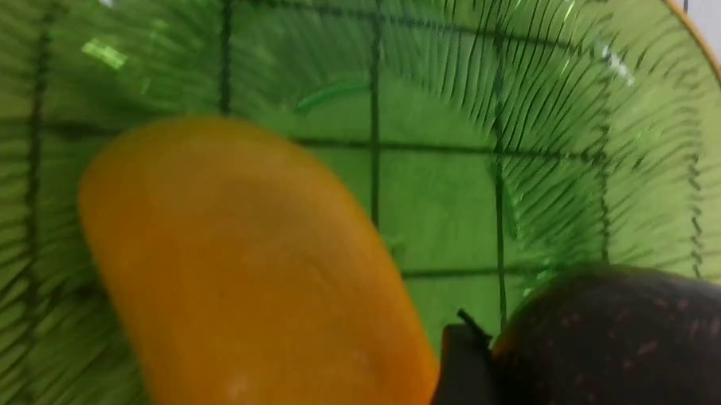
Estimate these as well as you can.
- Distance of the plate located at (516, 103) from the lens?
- It's about 10.0 in away.
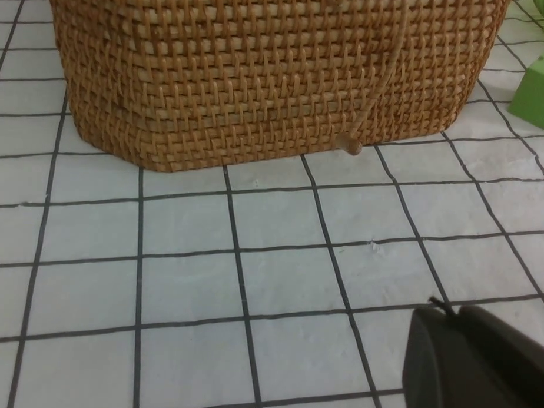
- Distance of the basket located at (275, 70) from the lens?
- It's about 10.7 in away.
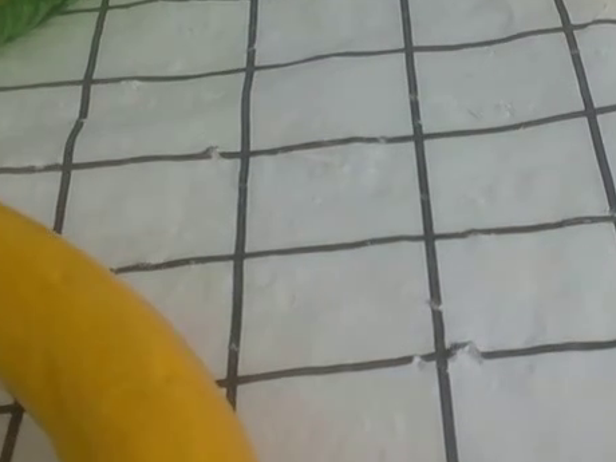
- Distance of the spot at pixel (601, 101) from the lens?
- It's about 12.9 in away.
